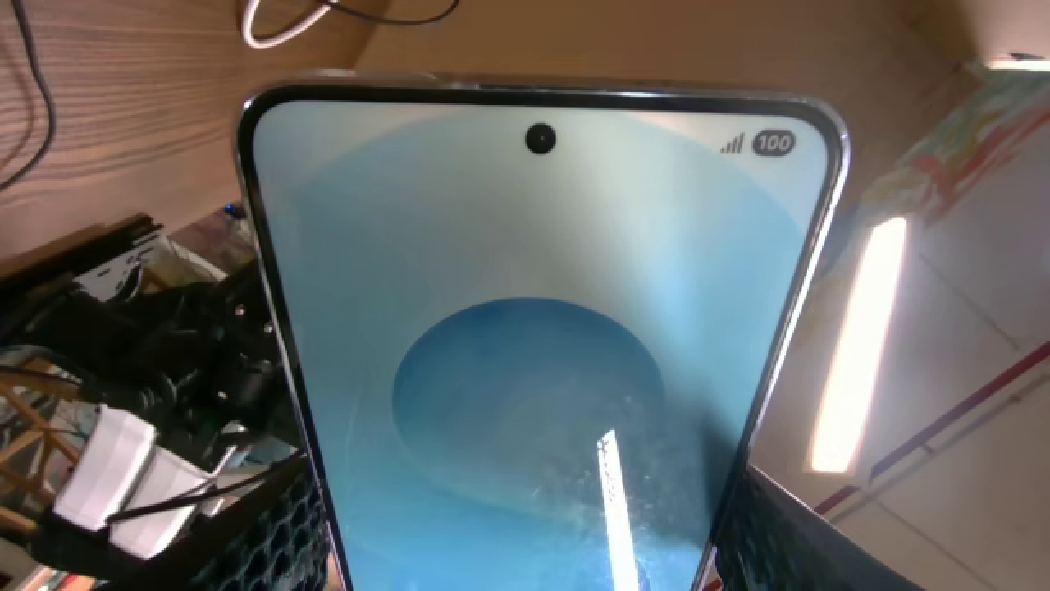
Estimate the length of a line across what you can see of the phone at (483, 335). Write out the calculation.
Physical size ~ 7.2 cm
Opposite edges: (279, 335), (788, 335)
Size in pixels = 788 - 279 = 509 px
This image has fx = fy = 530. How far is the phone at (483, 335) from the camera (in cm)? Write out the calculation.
Depth = focal length * physical size / size in pixels = 530 * 7.2 / 509 = 7.5 cm
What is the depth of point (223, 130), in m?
0.583
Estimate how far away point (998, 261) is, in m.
2.492
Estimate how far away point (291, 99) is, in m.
0.061
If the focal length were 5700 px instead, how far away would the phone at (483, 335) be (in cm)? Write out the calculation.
Depth = focal length * physical size / size in pixels = 5700 * 7.2 / 509 = 80.6 cm
